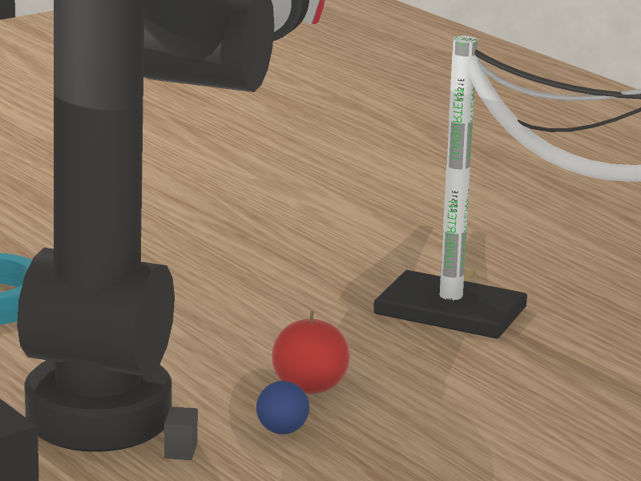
I'd like the distance from the camera to the spot at 45,256. (Unit: m) Leave out the unit.
1.54
From this vantage point, how far off is the ball at pixel 282,407? (Unit: m) Leave out the unit.
1.55
Calculate the distance from the ball at pixel 282,407 to the spot at 45,256. (Unit: m) Leave out the unit.
0.21
Could you estimate how far the block at pixel 180,433 is from the camera? (Unit: m) Leave out the unit.
1.52
For this photo, is the spot at 308,427 or the spot at 175,117 closer to the camera?
spot at 308,427
